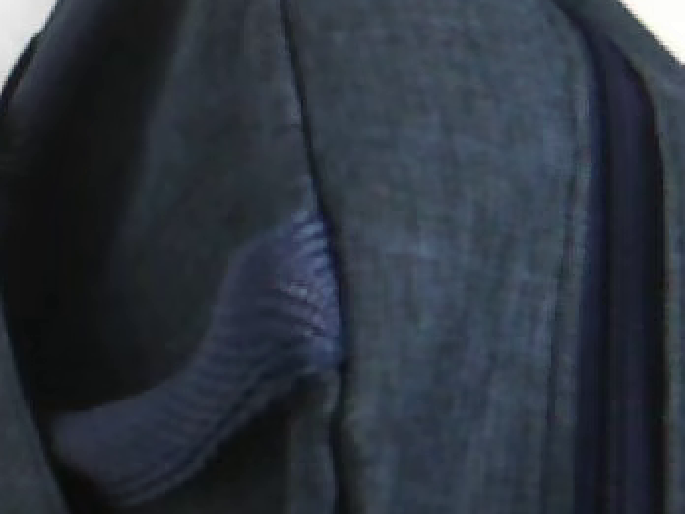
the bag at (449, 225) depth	13 centimetres.
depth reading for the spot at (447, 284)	13 centimetres.
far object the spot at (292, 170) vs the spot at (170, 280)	The spot at (170, 280).
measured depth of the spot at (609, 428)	13 centimetres.
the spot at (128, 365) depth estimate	16 centimetres.
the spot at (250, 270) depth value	13 centimetres.
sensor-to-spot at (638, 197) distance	15 centimetres.
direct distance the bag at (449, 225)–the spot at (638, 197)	3 centimetres.
